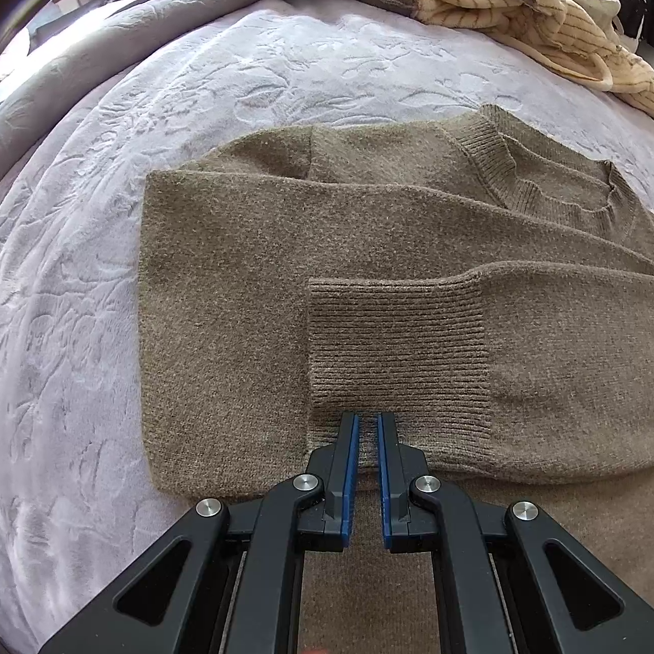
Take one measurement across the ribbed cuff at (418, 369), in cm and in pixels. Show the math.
True span: about 7.3 cm
Edges: (308, 370), (488, 369)
Apparent span = sqrt((488 - 308)^2 + (370 - 369)^2) = 180 px
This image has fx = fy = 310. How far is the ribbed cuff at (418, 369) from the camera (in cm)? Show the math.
Depth = focal length * true span / apparent span = 310 * 7.3 / 180 = 12.6 cm
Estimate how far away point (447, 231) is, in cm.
13.5
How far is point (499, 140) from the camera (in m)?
0.145
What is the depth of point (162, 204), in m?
0.121
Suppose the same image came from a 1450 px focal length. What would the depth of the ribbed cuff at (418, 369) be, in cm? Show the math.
Depth = focal length * true span / apparent span = 1450 * 7.3 / 180 = 58.8 cm
